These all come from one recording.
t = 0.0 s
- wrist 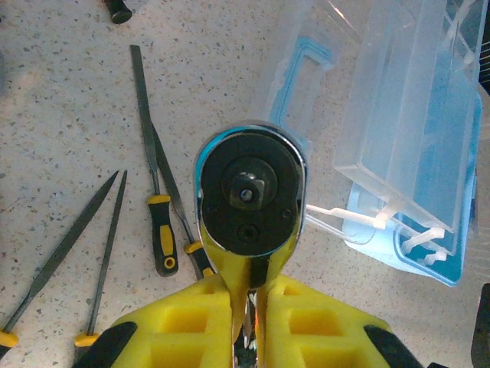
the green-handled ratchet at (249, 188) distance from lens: 72 millimetres
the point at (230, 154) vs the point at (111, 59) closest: the point at (230, 154)
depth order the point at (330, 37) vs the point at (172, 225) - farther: the point at (330, 37)
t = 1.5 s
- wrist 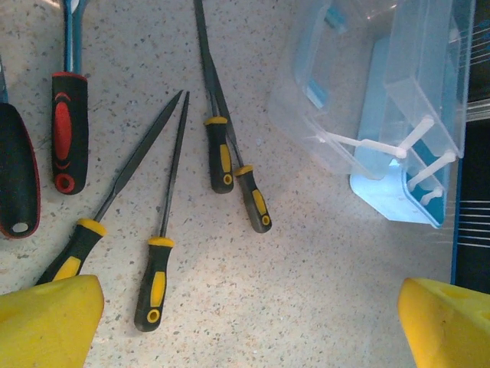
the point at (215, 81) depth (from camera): 246 millimetres
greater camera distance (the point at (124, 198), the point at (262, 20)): the point at (262, 20)
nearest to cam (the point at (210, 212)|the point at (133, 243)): the point at (133, 243)
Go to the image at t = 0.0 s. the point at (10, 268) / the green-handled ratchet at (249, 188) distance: 186 millimetres
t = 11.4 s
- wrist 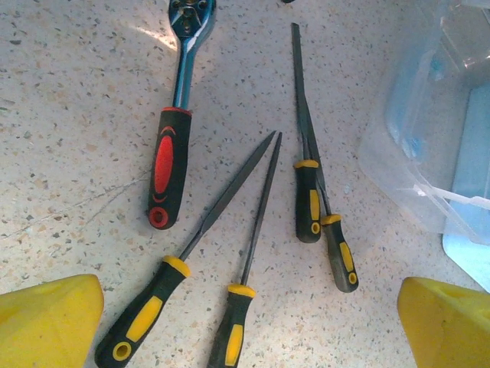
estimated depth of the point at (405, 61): 326 millimetres
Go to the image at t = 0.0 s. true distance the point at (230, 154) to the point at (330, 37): 338 millimetres
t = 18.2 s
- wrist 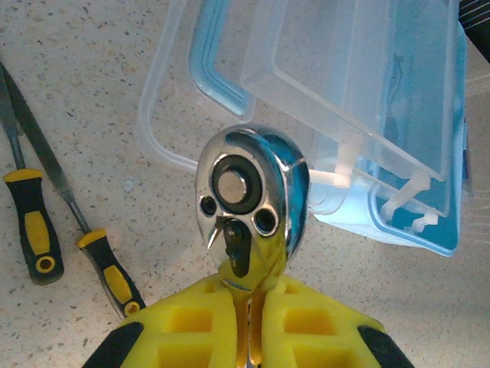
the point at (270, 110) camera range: 263 millimetres
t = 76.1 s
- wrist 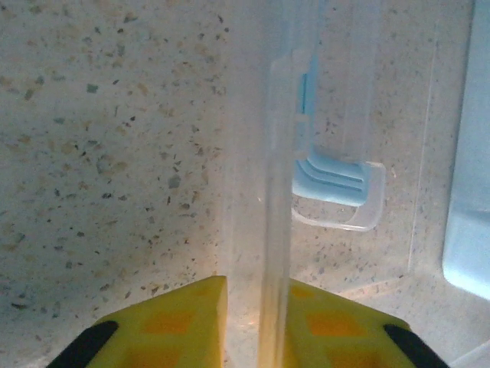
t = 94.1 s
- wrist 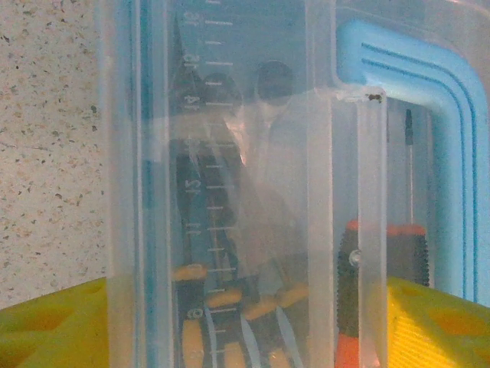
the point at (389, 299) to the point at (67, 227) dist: 178 millimetres
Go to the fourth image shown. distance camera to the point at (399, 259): 361 millimetres
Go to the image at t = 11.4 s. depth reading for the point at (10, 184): 137 millimetres
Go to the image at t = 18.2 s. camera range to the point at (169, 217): 205 millimetres
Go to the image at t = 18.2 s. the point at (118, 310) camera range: 171 millimetres
